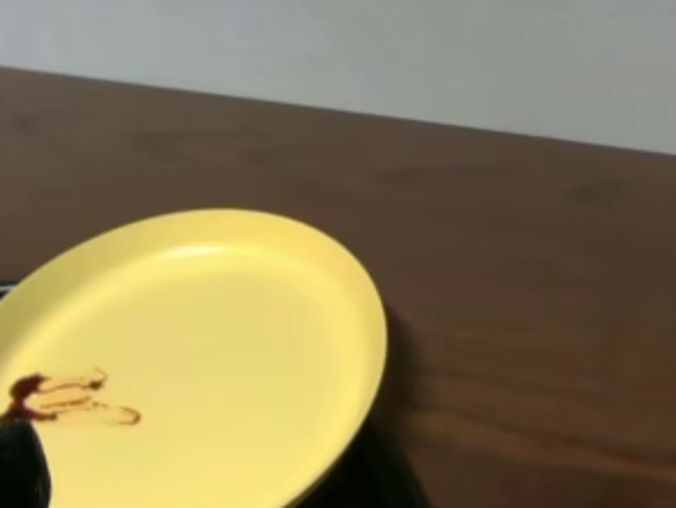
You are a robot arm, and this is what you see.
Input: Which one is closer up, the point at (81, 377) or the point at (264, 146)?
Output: point at (81, 377)
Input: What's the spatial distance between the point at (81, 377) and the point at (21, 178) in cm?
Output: 24.7
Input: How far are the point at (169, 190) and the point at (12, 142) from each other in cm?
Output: 15.2
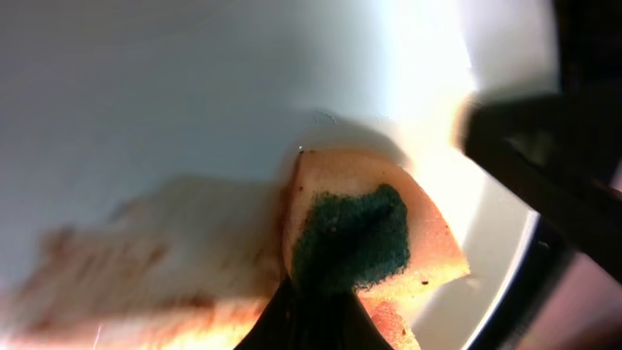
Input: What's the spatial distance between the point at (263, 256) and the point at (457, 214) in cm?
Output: 6.9
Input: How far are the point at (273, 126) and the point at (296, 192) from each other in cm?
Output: 1.8
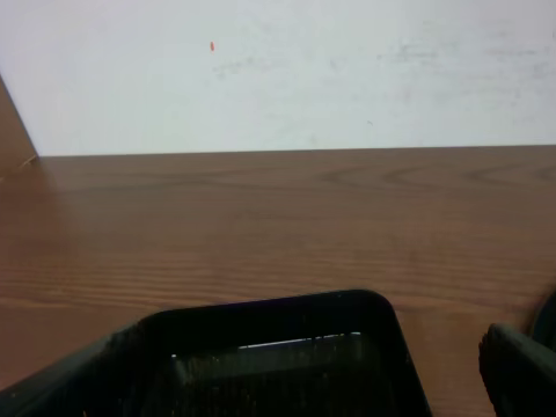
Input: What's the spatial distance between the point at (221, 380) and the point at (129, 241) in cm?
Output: 23.5
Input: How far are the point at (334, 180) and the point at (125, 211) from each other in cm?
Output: 28.1
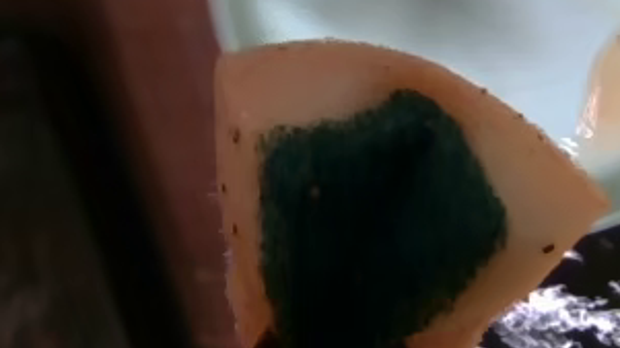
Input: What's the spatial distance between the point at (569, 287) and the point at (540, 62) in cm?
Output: 8.4
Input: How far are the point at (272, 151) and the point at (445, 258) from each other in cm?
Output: 2.7
